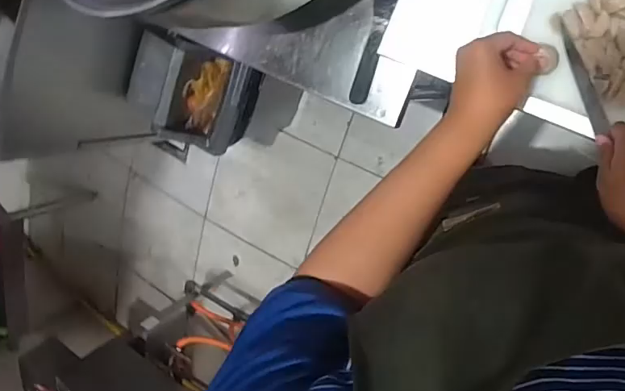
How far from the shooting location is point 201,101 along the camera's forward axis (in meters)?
1.198

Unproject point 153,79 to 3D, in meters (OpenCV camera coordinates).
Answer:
(-0.400, -0.255, 1.138)

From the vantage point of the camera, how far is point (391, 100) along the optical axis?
799 mm

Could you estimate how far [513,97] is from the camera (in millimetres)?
416

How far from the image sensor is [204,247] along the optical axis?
1.892m

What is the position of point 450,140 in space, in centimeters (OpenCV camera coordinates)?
(11.8, -4.7, 41.0)

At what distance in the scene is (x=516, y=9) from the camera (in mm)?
465

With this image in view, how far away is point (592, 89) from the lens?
0.429 m

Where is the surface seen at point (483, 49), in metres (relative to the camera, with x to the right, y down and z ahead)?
(0.152, -0.133, 0.417)

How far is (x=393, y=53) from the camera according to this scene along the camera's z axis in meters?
0.540

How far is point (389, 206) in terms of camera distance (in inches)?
16.15

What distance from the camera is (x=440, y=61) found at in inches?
20.41
